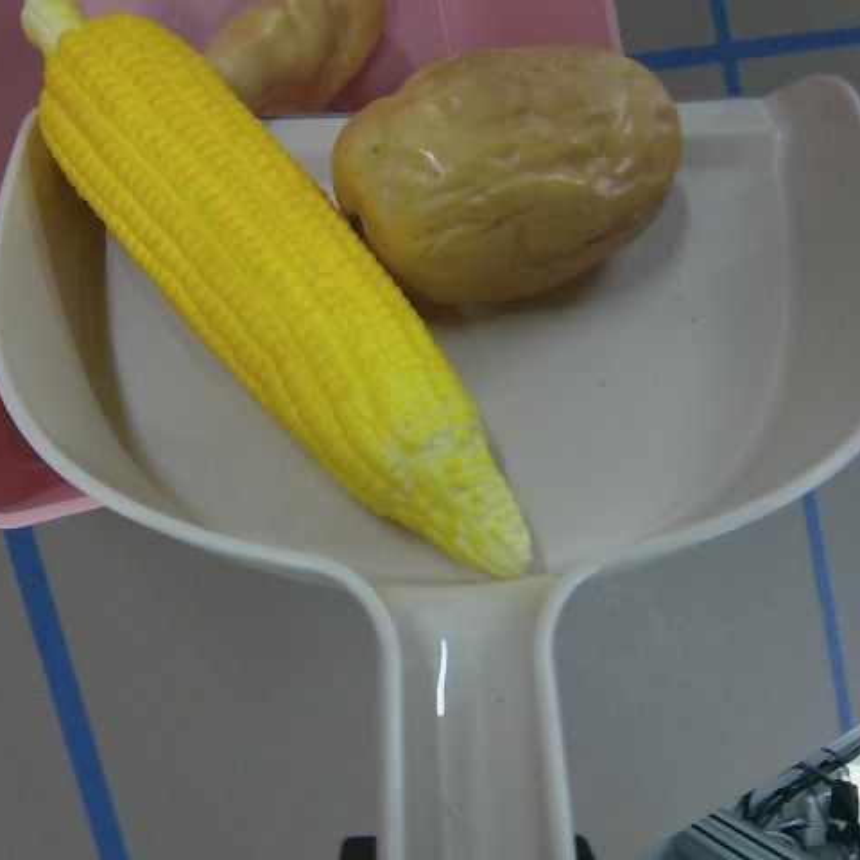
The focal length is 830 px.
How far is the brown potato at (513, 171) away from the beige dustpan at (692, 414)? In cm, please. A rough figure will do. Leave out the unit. 7
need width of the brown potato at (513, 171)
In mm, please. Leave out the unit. 84
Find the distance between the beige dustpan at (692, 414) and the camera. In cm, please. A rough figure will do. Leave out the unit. 21
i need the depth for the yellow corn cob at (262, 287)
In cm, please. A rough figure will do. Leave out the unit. 19
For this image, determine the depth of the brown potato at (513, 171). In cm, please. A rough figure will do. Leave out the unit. 20
